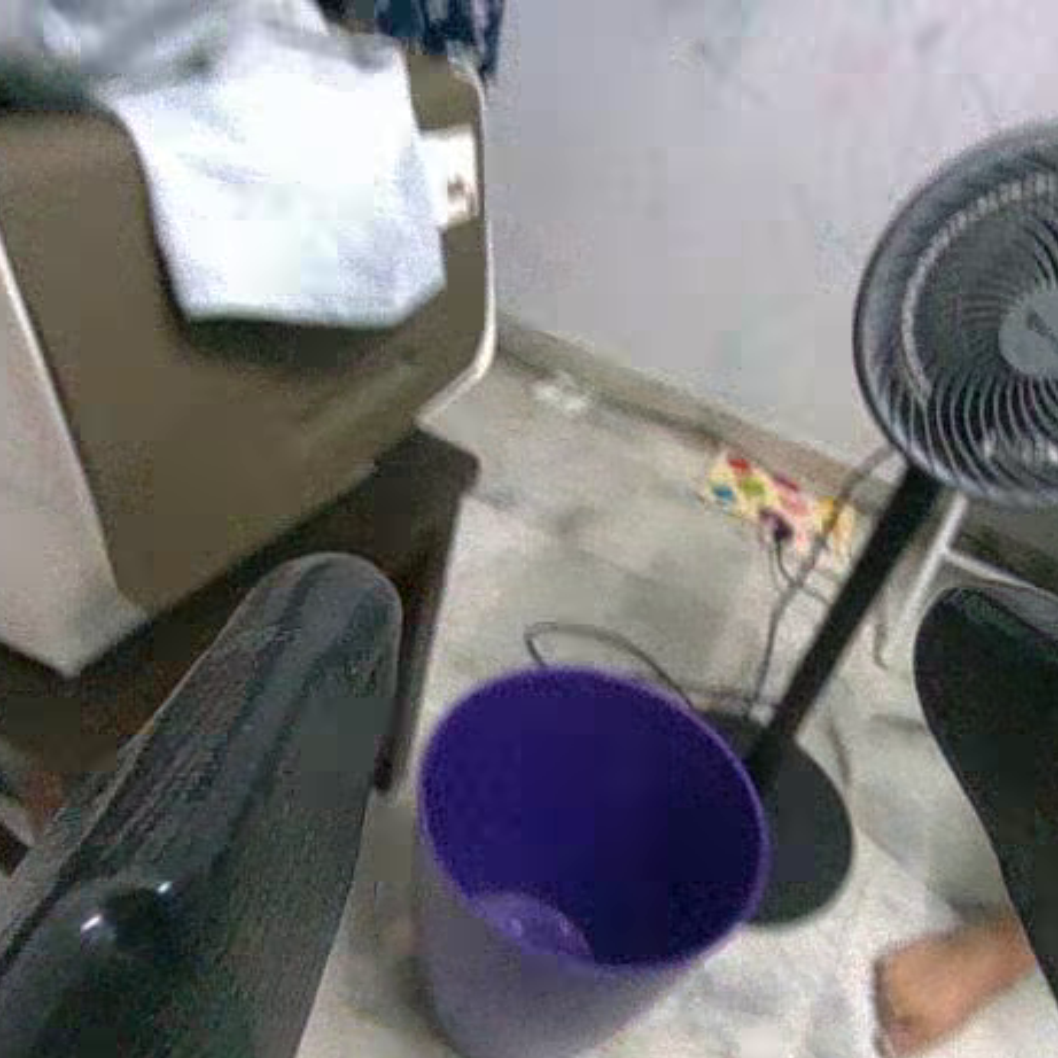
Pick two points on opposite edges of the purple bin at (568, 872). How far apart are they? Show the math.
True size: about 26.1 cm
Edge pixels: (421, 872), (765, 872)
Apparent size = 765 - 421 = 344 px
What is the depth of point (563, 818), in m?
0.907
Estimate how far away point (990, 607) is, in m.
0.094
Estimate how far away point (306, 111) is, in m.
0.417
